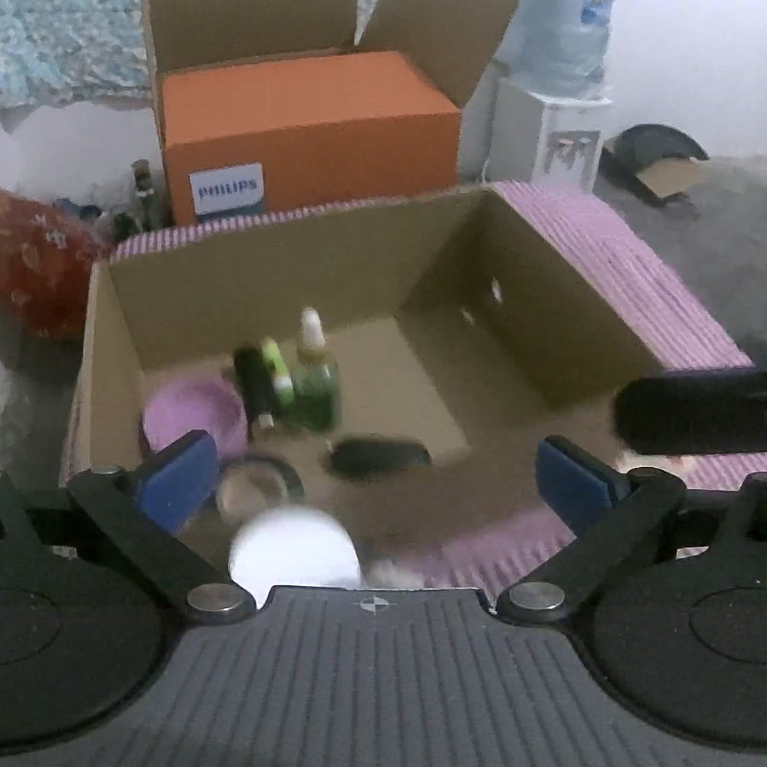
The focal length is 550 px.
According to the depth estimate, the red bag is 33.5in from the camera.
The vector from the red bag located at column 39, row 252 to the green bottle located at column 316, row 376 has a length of 31.4in.
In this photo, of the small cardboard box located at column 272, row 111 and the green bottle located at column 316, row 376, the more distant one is the small cardboard box.
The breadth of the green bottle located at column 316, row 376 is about 1.0in.
